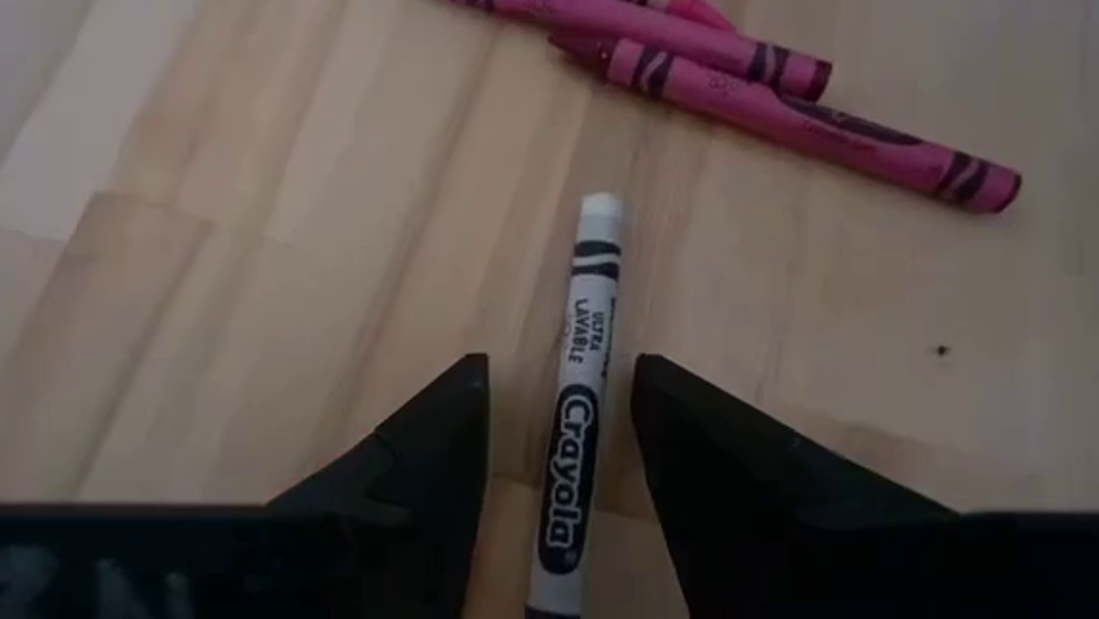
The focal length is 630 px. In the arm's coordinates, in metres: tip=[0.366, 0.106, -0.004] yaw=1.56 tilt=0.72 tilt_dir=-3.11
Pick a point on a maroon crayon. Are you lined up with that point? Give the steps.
Maroon crayon: at (927, 168)
Where the gripper would land, going straight down: (569, 387)
Error right in the image ≈ 0.068 m
Error up in the image ≈ 0.038 m
Image right, in the arm's axes = (cos(yaw), sin(yaw)) = (cos(1.56), sin(1.56)) = (0.011, 1.000)
Image up, in the arm's axes = (-sin(yaw), cos(yaw)) = (-1.000, 0.011)
Move = error right × image right + error up × image up = 0.068 × (0.011, 1.000) + 0.038 × (-1.000, 0.011) = (-0.037, 0.068) m
Target = tip + move = (0.366, 0.106) + (-0.037, 0.068) = (0.329, 0.174) m
Length of the move = √((-0.037)² + 0.068²) = 0.077 m
Lined up (within 0.02 m)? 0.077 ≥ 0.02, so no
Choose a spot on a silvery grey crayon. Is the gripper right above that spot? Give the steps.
Silvery grey crayon: at (556, 581)
Where the gripper would land, going straight down: (569, 387)
Error right in the image ≈ -0.003 m
Error up in the image ≈ -0.030 m
Image right, in the arm's axes = (cos(yaw), sin(yaw)) = (cos(1.56), sin(1.56)) = (0.011, 1.000)
Image up, in the arm's axes = (-sin(yaw), cos(yaw)) = (-1.000, 0.011)
Move = error right × image right + error up × image up = -0.003 × (0.011, 1.000) + (-0.030) × (-1.000, 0.011) = (0.030, -0.003) m
Target = tip + move = (0.366, 0.106) + (0.030, -0.003) = (0.396, 0.103) m
Length of the move = √(0.030² + (-0.003)²) = 0.030 m
Lined up (within 0.02 m)? 0.030 ≥ 0.02, so no
